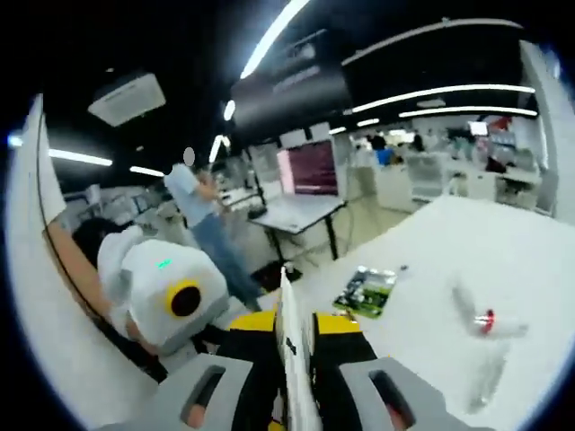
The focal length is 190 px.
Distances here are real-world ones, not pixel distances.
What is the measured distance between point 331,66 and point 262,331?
2.135ft

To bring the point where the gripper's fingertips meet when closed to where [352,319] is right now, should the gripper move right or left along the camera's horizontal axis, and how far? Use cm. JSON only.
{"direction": "right", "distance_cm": 9.9}

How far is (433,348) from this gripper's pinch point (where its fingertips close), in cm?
28.4

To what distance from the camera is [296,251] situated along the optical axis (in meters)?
2.183

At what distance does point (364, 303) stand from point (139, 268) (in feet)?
1.338

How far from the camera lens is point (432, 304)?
0.998 feet

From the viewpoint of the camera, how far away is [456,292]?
0.300m

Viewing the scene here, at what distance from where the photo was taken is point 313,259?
2.027 meters

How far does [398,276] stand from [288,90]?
0.689 meters

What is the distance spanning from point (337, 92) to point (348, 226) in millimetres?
2267

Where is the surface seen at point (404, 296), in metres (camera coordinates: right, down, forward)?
(0.237, 0.161, 0.358)

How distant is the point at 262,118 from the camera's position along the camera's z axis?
2.264ft

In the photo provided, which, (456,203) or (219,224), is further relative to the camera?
(219,224)

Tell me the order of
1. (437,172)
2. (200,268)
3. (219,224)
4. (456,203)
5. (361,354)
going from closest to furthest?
(361,354), (200,268), (456,203), (219,224), (437,172)

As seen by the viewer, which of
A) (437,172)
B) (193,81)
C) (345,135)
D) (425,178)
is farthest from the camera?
(345,135)

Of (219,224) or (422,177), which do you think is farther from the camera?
(422,177)

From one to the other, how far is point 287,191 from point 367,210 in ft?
8.049

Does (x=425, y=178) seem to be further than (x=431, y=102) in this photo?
No

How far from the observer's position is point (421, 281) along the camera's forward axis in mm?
380

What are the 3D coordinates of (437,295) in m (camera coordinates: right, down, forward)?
(0.309, 0.158, 0.319)

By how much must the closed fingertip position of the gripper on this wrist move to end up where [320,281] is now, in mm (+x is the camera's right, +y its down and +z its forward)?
(47, 97, 368)

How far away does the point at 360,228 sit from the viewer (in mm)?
2460

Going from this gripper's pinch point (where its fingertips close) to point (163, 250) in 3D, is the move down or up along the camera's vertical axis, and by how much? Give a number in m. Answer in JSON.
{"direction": "up", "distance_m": 0.041}

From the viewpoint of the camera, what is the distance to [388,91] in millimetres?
3283

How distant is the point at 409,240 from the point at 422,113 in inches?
178.86

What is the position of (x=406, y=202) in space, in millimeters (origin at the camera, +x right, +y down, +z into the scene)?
(1517, -314, 2370)

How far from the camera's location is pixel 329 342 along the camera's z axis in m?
0.071
